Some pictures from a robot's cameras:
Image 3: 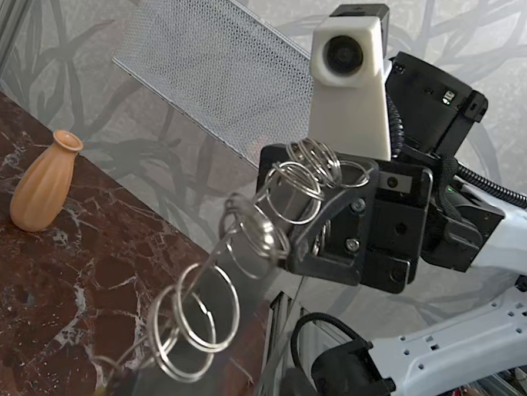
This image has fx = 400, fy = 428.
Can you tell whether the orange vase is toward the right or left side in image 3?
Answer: left
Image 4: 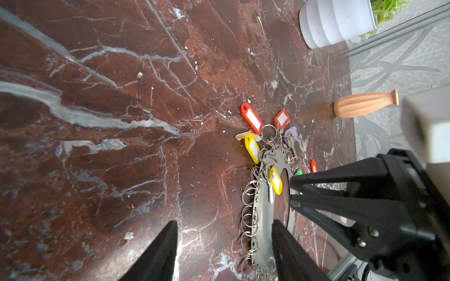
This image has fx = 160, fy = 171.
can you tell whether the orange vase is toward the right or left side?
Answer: right
